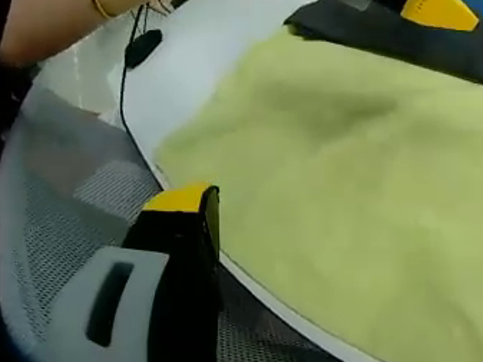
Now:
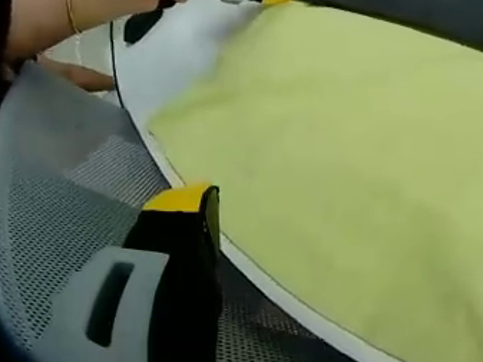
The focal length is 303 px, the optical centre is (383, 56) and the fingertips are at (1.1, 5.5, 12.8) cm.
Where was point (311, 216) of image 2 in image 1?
[310, 238]
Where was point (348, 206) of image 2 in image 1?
[346, 228]
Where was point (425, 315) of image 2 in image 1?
[421, 325]
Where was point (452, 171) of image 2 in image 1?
[443, 195]
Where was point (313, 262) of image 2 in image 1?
[312, 280]
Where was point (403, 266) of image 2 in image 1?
[399, 281]
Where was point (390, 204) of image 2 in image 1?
[386, 226]
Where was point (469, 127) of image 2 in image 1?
[459, 154]
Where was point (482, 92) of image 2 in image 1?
[470, 121]
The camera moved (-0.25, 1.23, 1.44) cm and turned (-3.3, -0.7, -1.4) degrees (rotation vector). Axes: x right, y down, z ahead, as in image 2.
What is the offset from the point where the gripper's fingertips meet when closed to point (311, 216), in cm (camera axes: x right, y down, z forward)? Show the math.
Match in image 1: (310, 238)
Lens distortion: too large to triangulate
Estimated depth: about 16.9 cm
Right of the camera: about -4.5 cm
Down from the camera: about 10.1 cm
Offset = (right, down, depth) - fingertips = (-4.5, 10.1, 16.9) - (1.1, 5.5, 12.8) = (-5.6, 4.6, 4.1) cm
Would the fingertips close on that exact spot? no
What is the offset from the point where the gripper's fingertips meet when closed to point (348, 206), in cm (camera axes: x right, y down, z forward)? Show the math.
Match in image 1: (346, 228)
Lens distortion: too large to triangulate
Estimated depth: about 17.1 cm
Right of the camera: about -2.1 cm
Down from the camera: about 9.2 cm
Offset = (right, down, depth) - fingertips = (-2.1, 9.2, 17.1) - (1.1, 5.5, 12.8) = (-3.2, 3.7, 4.3) cm
Would the fingertips close on that exact spot? no
